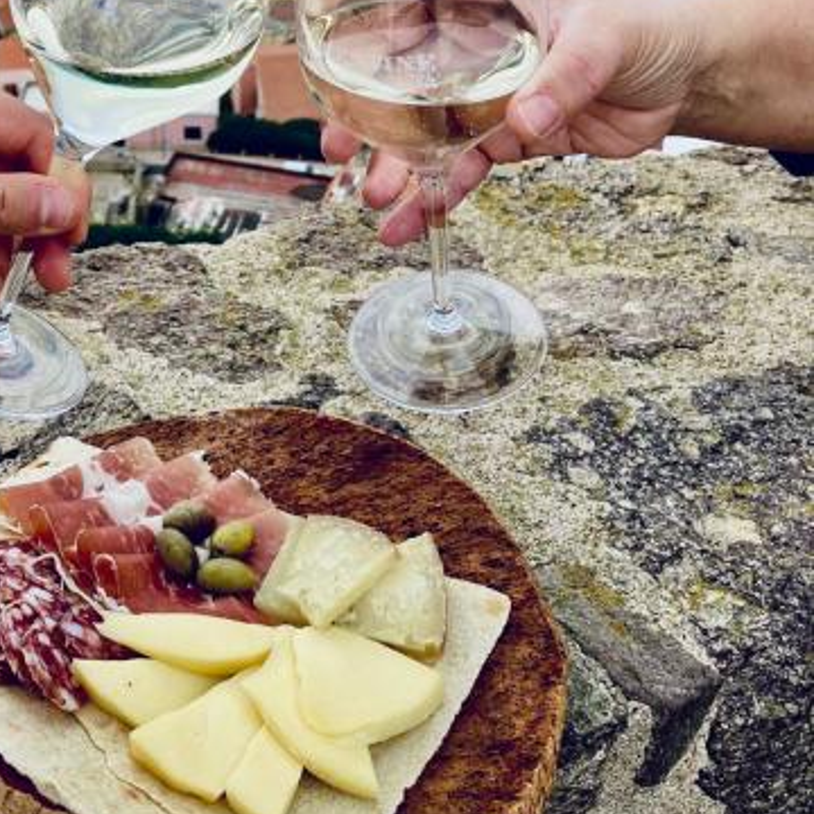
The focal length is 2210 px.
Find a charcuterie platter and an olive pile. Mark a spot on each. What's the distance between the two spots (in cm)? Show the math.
Charcuterie platter: pixel (224, 681), depth ≈ 77.9 cm
Olive pile: pixel (206, 550), depth ≈ 84.7 cm
Difference in the image plane ≈ 3.7 cm
Depth difference = 84.7 - 77.9 = 6.8 cm
Total distance = √(difference in the image plane² + depth difference²) = √(3.7² + 6.8²) = 7.7 cm
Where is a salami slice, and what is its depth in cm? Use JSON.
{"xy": [39, 650], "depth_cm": 77.8}
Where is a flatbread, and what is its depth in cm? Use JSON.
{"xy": [134, 792], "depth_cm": 74.7}
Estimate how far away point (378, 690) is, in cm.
77.2
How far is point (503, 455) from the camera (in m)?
1.00
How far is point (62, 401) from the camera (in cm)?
104.2
